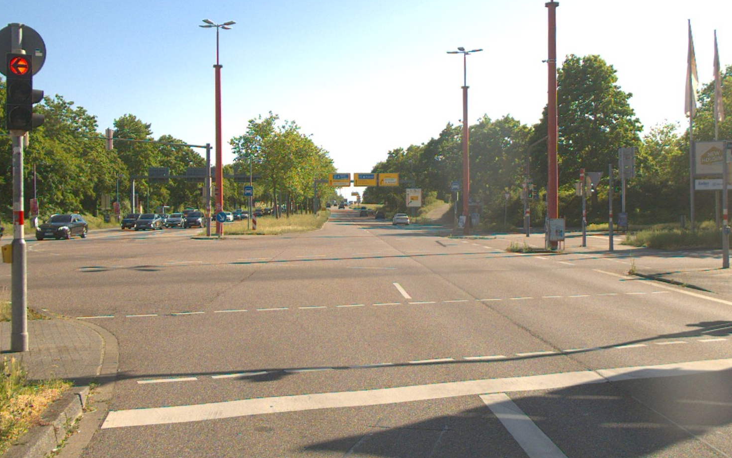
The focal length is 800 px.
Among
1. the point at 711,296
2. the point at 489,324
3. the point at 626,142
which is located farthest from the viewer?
the point at 626,142

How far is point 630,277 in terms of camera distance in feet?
63.8

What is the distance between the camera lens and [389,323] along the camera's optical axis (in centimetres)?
1158

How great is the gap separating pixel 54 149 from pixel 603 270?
6676 centimetres

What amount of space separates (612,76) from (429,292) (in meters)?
57.9

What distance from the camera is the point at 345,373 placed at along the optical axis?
7.84m

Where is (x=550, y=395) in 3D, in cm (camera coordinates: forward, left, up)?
(697, -159, -136)

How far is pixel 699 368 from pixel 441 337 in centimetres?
313

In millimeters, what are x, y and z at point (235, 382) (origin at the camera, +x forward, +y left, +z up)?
(7318, 1188, -1327)

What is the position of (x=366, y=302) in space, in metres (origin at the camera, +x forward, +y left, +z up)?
(14.07, -0.01, -1.22)

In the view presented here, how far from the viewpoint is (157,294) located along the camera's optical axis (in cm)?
1504

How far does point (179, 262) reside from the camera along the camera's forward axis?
24.0 meters

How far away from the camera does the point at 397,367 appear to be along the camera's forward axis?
8052 millimetres

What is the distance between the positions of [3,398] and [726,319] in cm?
1059

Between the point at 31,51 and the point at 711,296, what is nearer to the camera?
the point at 31,51

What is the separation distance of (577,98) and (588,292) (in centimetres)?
5507

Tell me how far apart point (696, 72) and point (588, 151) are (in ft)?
106

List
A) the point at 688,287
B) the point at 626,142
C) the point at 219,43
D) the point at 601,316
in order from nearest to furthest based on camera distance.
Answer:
1. the point at 601,316
2. the point at 688,287
3. the point at 219,43
4. the point at 626,142

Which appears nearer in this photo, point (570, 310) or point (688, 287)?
point (570, 310)

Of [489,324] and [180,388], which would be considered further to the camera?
[489,324]

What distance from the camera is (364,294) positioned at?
15239mm

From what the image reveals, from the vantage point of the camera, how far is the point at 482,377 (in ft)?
24.9

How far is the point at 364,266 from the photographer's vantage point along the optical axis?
73.9 ft
